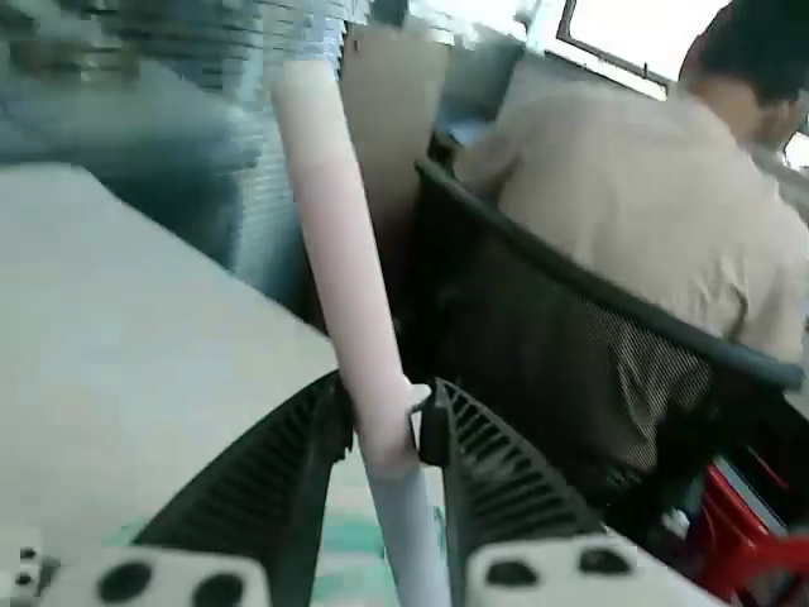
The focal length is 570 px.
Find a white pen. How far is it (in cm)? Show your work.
Location: (335, 228)
Edges: (333, 343), (393, 327)
Span in pixels = √((393 - 333)² + (343 - 327)²) = 62 px
Physical span ≈ 1.4 cm
Distance from the camera = focal length · physical span / span in pixels = 570 · 1.4 / 62 = 12.9 cm
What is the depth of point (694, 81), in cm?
77.5
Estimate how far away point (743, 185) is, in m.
0.70
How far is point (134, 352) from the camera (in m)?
0.52
